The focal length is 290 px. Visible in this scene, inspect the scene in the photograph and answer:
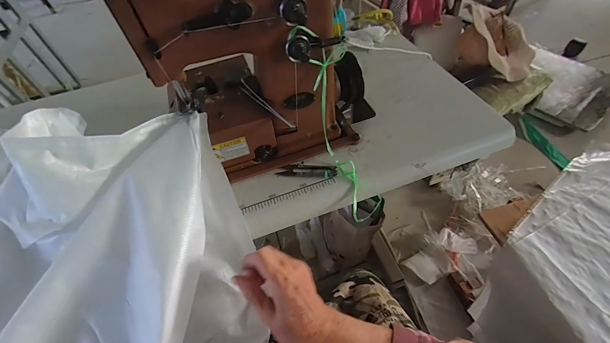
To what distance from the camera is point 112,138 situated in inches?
14.68

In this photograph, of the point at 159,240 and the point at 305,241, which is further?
the point at 305,241

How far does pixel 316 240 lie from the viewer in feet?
3.731

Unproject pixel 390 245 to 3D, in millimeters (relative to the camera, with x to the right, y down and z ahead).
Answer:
(334, 289, 1113)

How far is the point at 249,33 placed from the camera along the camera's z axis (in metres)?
0.363

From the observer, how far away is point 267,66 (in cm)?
40.1

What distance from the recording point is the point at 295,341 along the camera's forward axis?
1.019 feet

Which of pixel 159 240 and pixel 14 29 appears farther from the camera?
pixel 14 29

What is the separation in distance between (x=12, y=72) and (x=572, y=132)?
291.1cm

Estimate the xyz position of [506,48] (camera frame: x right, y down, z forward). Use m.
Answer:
(0.747, -0.456, 1.058)

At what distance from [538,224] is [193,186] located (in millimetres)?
704

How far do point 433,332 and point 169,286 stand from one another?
92.3 cm

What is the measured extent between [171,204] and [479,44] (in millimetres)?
1127

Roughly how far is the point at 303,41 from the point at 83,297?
421 millimetres

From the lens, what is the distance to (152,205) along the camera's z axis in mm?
353

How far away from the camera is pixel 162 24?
0.322 m

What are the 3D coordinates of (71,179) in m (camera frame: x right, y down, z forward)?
(-0.289, 0.010, 0.353)

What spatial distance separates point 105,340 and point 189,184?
218 millimetres

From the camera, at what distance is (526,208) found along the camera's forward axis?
0.652 meters

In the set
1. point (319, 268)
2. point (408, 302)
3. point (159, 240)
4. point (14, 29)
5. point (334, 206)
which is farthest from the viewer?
point (14, 29)

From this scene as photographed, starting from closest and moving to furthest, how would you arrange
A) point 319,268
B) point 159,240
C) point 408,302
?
point 159,240 < point 408,302 < point 319,268

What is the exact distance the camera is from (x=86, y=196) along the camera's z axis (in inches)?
14.39

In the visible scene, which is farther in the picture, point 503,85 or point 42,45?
point 42,45
